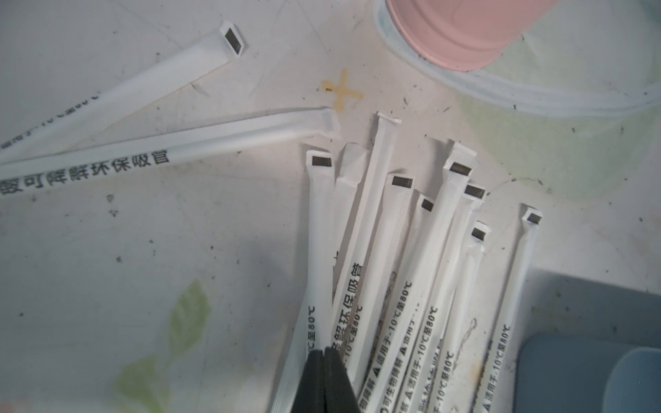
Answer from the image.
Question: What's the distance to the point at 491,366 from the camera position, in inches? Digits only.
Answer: 5.2

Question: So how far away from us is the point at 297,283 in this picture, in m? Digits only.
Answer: 0.118

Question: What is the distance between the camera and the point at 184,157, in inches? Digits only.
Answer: 4.4

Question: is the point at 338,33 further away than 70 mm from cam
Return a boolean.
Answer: True

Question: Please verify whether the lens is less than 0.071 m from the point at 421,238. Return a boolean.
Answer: False

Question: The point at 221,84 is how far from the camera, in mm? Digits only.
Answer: 117

